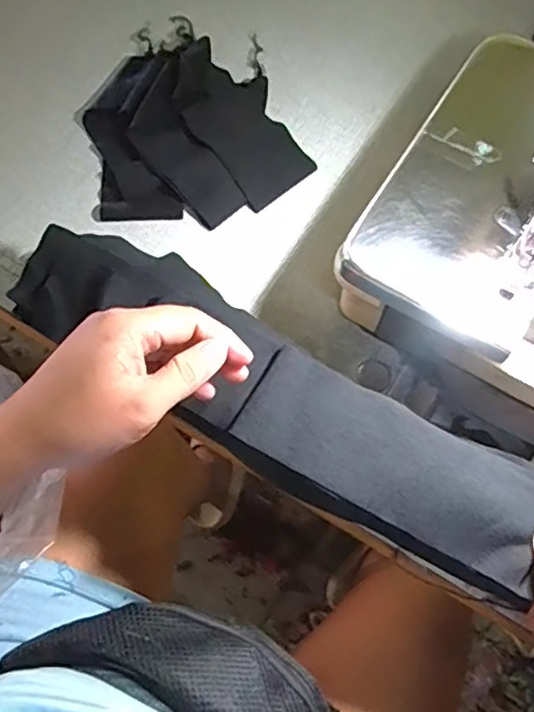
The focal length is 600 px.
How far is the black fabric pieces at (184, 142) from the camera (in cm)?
49.2
